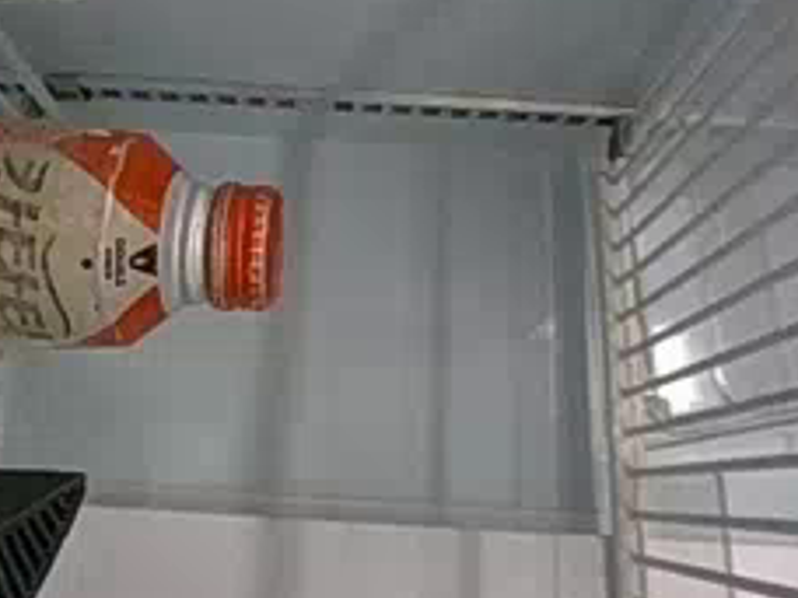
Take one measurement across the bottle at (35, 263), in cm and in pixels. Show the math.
True size ≈ 5.9 cm
Opposite edges: (32, 340), (42, 127)
Size in the image = √((42 - 32)² + (340 - 127)²) = 213 px
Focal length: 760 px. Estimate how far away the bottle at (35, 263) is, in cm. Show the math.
Distance = focal length · true size / size in the image = 760 · 5.9 / 213 = 21.1 cm
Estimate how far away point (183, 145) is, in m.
0.40
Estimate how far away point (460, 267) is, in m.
0.39
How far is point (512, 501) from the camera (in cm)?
34.8
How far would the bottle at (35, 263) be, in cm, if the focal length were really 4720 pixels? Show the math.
Distance = focal length · true size / size in the image = 4720 · 5.9 / 213 = 130.7 cm
